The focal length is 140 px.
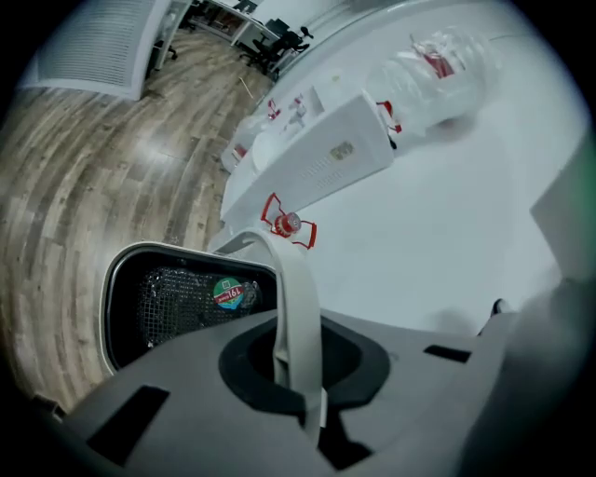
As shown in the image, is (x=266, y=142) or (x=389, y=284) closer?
(x=389, y=284)

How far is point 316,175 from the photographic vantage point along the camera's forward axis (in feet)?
1.549

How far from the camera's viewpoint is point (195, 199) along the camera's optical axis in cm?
67.8

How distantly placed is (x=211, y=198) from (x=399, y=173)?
3.051 feet

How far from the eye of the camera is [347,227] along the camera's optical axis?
505 mm

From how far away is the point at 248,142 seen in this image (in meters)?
0.658

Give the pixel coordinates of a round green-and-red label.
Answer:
[228, 293]

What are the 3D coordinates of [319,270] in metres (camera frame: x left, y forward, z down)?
(-0.093, 0.556, 0.129)

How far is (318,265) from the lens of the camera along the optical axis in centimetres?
56.9

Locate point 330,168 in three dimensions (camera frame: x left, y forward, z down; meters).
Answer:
(-0.112, 0.438, -0.237)

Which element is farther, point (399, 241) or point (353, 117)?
point (399, 241)

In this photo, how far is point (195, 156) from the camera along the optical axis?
712mm

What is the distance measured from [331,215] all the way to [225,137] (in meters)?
1.067

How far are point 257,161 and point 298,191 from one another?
195 millimetres

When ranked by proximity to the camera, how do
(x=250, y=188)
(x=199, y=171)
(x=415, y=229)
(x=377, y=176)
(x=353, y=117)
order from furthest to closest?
1. (x=199, y=171)
2. (x=250, y=188)
3. (x=377, y=176)
4. (x=415, y=229)
5. (x=353, y=117)

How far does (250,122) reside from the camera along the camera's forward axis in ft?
1.960

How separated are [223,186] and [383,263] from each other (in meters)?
0.952

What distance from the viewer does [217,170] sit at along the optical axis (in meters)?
0.817
